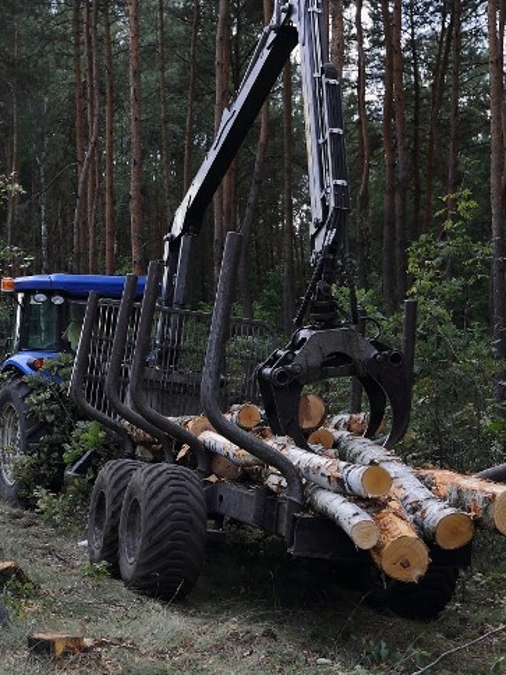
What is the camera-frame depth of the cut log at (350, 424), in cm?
694.3
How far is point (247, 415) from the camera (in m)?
6.914
